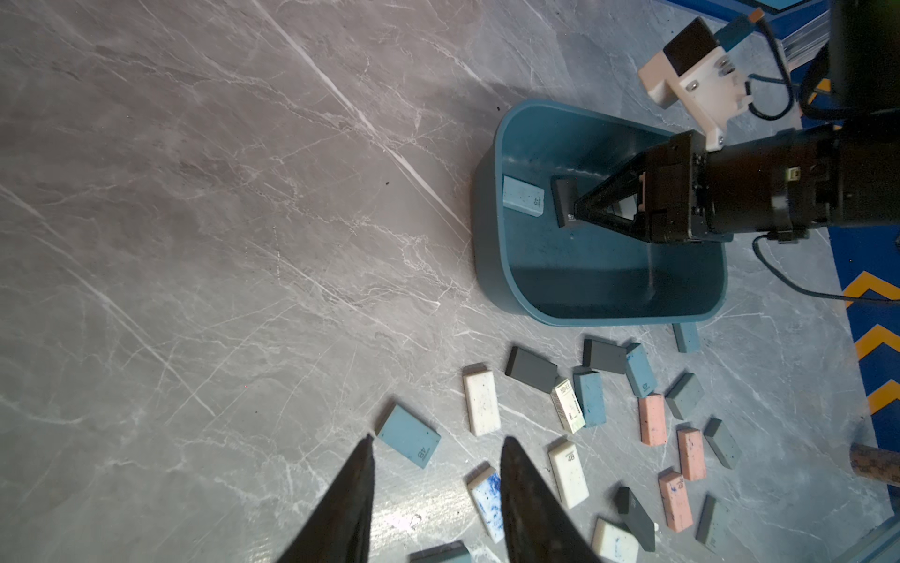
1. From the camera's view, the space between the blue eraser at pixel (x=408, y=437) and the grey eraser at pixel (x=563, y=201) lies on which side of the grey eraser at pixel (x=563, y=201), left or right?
left
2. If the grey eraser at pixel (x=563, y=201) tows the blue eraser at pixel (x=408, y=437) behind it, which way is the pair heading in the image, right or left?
right
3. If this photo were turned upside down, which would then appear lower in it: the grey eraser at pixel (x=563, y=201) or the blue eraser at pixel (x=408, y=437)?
the grey eraser
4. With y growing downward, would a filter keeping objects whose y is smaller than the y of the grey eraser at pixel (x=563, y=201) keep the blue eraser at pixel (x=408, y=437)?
no
